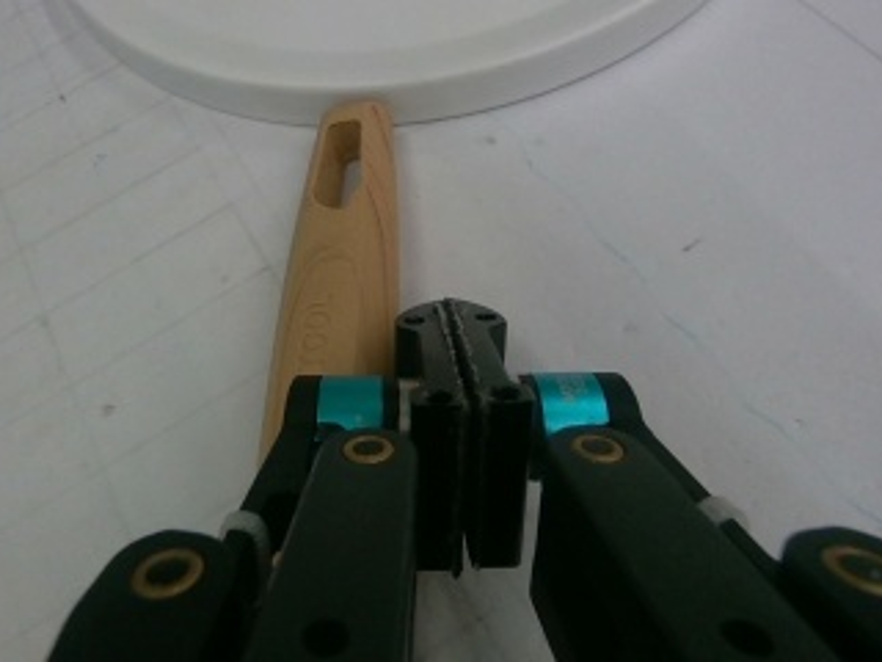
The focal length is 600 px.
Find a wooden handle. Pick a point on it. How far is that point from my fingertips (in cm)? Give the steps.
Where the fingertips would meet: pixel (430, 365), depth ≈ 11.2 cm
Wooden handle: pixel (340, 296), depth ≈ 9.3 cm
Ahead = object depth - fingertip depth = 9.3 - 11.2 = -1.9 cm
Right of the fingertips ≈ -1.5 cm
Down from the fingertips ≈ -1.2 cm
Distance = sqrt(ahead^2 + right^2 + down^2) = sqrt((-1.9)^2 + (-1.5)^2 + (-1.2)^2) = 2.7 cm
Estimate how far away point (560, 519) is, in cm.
6.4
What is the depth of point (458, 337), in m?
0.09
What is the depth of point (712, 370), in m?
0.10
